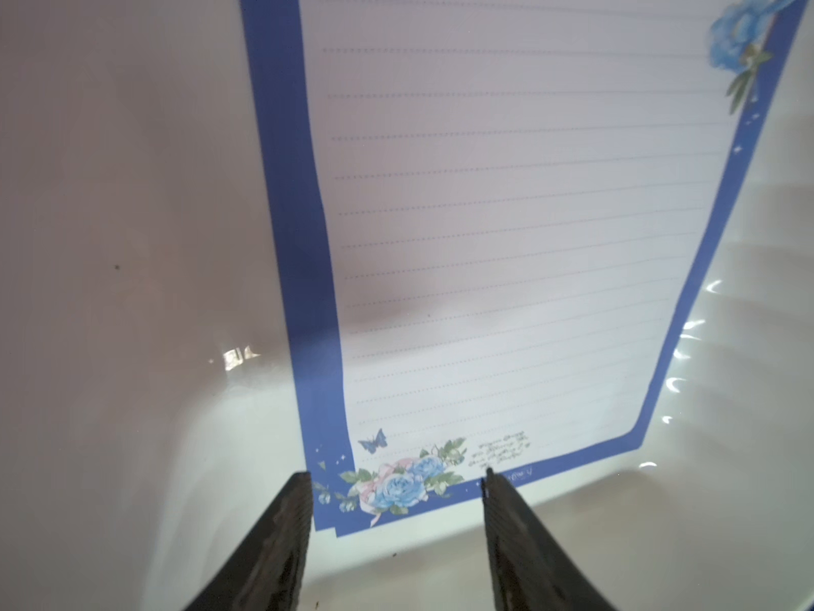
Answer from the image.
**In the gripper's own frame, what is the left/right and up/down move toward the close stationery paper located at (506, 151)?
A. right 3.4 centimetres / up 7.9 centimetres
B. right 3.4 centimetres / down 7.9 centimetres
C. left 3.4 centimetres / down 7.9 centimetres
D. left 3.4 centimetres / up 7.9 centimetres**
A. right 3.4 centimetres / up 7.9 centimetres

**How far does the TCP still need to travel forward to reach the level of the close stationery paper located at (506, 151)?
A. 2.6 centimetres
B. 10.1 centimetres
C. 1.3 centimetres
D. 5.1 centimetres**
D. 5.1 centimetres

